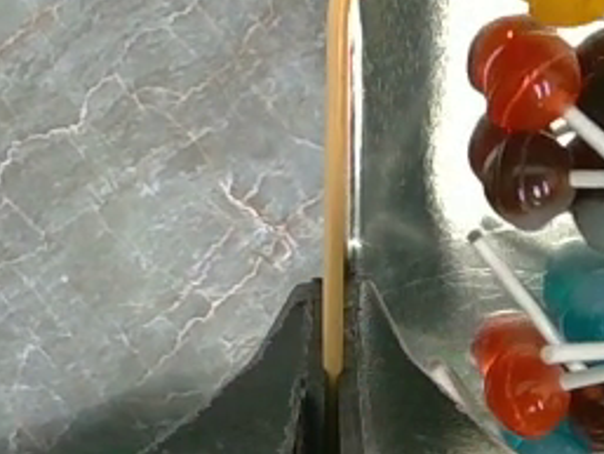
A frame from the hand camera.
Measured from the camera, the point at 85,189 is 21 centimetres away.
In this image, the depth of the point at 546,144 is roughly 15 centimetres.
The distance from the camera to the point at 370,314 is 13 centimetres.
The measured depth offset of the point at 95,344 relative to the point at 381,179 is 6 centimetres.
